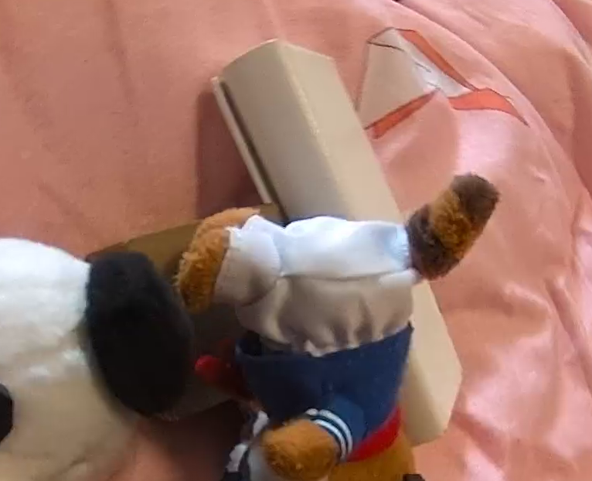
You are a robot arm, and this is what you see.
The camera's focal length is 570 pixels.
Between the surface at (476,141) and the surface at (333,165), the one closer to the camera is the surface at (333,165).
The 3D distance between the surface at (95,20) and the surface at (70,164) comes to 49 millimeters.
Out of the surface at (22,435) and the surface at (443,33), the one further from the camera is the surface at (443,33).
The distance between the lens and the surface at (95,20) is 174 millimeters.
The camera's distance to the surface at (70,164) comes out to 174 millimeters.
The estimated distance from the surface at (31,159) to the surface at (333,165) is 96 millimeters.
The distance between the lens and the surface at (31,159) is 165 millimeters.
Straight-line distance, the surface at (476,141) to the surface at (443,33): 83 millimeters.
